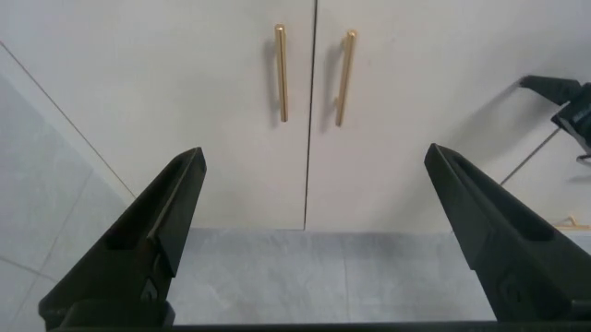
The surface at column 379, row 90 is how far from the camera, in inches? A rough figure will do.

That's 17 inches.

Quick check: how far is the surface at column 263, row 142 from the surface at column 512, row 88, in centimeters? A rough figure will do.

Roughly 38 centimeters in a straight line.

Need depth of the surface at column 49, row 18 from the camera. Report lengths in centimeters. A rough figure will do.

The camera is 35 centimeters from the surface at column 49, row 18.

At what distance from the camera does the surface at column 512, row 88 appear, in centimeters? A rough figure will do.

About 41 centimeters from the camera.

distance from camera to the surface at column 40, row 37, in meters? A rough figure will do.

Its depth is about 0.37 meters.

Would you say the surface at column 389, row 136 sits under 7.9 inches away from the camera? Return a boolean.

False

